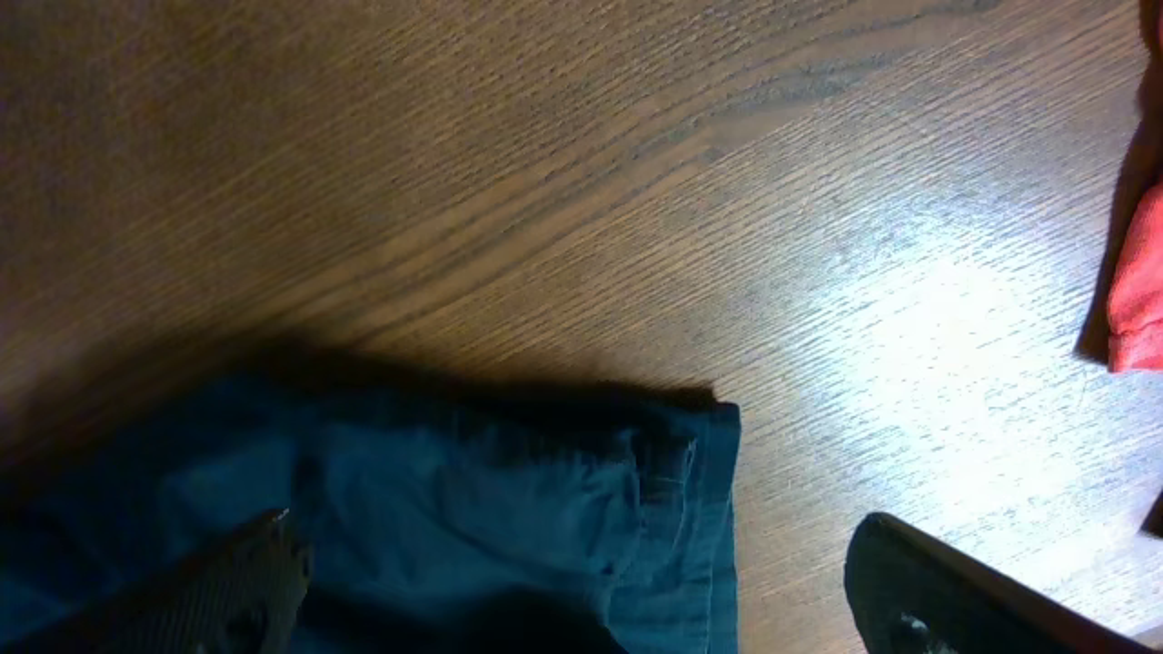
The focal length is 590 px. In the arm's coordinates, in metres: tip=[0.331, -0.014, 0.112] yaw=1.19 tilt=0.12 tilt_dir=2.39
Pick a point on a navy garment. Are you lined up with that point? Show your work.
Navy garment: pixel (466, 502)
Going straight down, the gripper lands at: (563, 316)
Gap right in the image ≈ -0.032 m
Gap up in the image ≈ -0.047 m
Image right, in the arm's axes = (cos(yaw), sin(yaw)) = (cos(1.19), sin(1.19)) = (0.372, 0.928)
Image up, in the arm's axes = (-sin(yaw), cos(yaw)) = (-0.928, 0.372)
Move = gap right × image right + gap up × image up = -0.032 × (0.372, 0.928) + (-0.047) × (-0.928, 0.372) = (0.032, -0.047) m
Target = tip + move = (0.331, -0.014) + (0.032, -0.047) = (0.363, -0.061) m
Length of the move = √(0.032² + (-0.047)²) = 0.057 m
Lined up (within 0.02 m)? 0.057 ≥ 0.02, so no
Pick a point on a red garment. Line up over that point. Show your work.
Red garment: pixel (1136, 291)
Going straight down, the gripper lands at: (563, 316)
Gap right in the image ≈ 0.207 m
Gap up in the image ≈ 0.008 m
Image right, in the arm's axes = (cos(yaw), sin(yaw)) = (cos(1.19), sin(1.19)) = (0.372, 0.928)
Image up, in the arm's axes = (-sin(yaw), cos(yaw)) = (-0.928, 0.372)
Move = gap right × image right + gap up × image up = 0.207 × (0.372, 0.928) + 0.008 × (-0.928, 0.372) = (0.070, 0.195) m
Target = tip + move = (0.331, -0.014) + (0.070, 0.195) = (0.401, 0.181) m
Length of the move = √(0.070² + 0.195²) = 0.207 m
Already lined up (within 0.02 m)? 0.207 ≥ 0.02, so no
